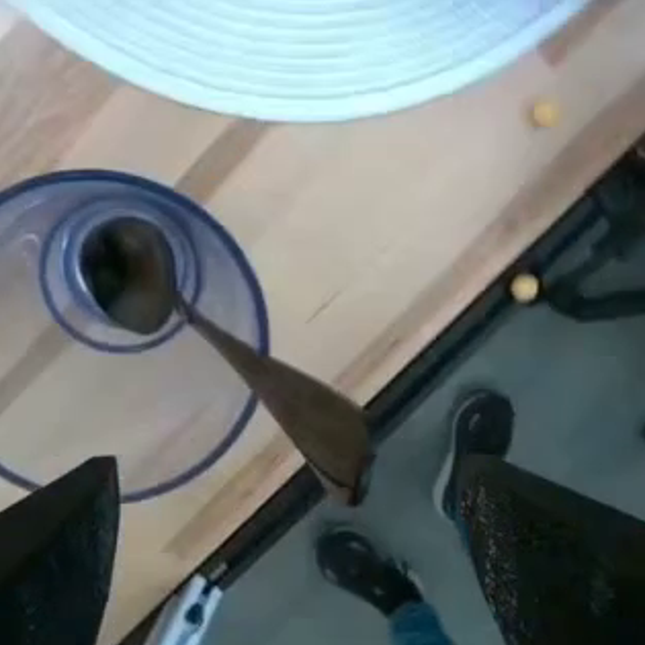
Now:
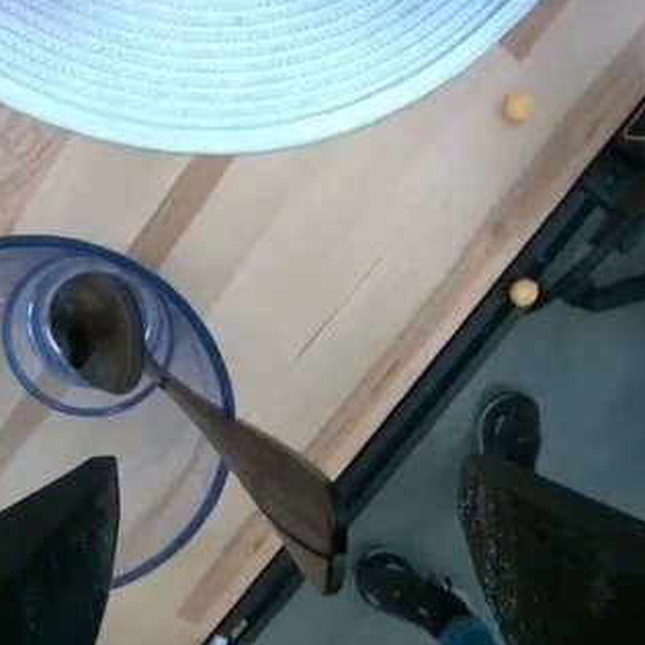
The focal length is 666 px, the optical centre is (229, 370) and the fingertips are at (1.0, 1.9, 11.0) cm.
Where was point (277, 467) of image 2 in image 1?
[313, 402]
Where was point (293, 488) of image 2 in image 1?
[328, 421]
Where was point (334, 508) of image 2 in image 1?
[368, 434]
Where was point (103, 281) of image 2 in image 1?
[137, 227]
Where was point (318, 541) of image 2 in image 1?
[343, 469]
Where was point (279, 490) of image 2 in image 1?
[313, 422]
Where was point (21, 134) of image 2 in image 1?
[74, 76]
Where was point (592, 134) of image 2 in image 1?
[609, 146]
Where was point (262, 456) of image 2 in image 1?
[298, 391]
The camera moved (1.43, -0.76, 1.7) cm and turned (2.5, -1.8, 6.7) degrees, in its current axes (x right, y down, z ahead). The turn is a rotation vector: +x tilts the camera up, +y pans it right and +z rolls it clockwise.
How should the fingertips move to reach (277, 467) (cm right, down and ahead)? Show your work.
In image 1: (313, 402)
Lens distortion: small
Corrected for the turn = (313, 402) rotated by (-2.5, 1.8, -6.7) degrees = (339, 420)
Disparity in x = 339 - 277 = 62 px
Pixels from centre = 339 - 229 = 110 px
Depth = (focal length * move right - pixels from centre * move ahead) / disparity = (666 * 1.43 - 110 * 1.7) / 62 = (952.38 - 187) / 62 = 765.38 / 62 = 12.3 cm
Right of the camera = (x - centre x) * depth / focal length = (277 - 229) * 12.3 / 666 = 0.9 cm
Down from the camera = (y - centre y) * depth / focal length = (467 - 370) * 12.3 / 666 = 1.8 cm
From the fingertips = (right, down, depth) - fingertips = (0.9, 1.8, 12.3) - (1.0, 1.9, 11.0) = (-0.1, -0.1, 1.3) cm
Between the fingers? maybe
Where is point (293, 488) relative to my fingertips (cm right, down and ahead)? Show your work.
In image 1: (328, 421)
Lens distortion: small
Corrected for the turn = (328, 421) rotated by (-2.5, 1.8, -6.7) degrees = (357, 437)
Disparity in x = 357 - 293 = 64 px
Pixels from centre = 357 - 229 = 128 px
Depth = (focal length * move right - pixels from centre * move ahead) / disparity = (666 * 1.43 - 128 * 1.7) / 64 = (952.38 - 217.6) / 64 = 734.78 / 64 = 11.5 cm
Right of the camera = (x - centre x) * depth / focal length = (293 - 229) * 11.5 / 666 = 1.1 cm
Down from the camera = (y - centre y) * depth / focal length = (488 - 370) * 11.5 / 666 = 2.0 cm
From the fingertips = (right, down, depth) - fingertips = (1.1, 2.0, 11.5) - (1.0, 1.9, 11.0) = (0.1, 0.1, 0.5) cm
Between the fingers? yes
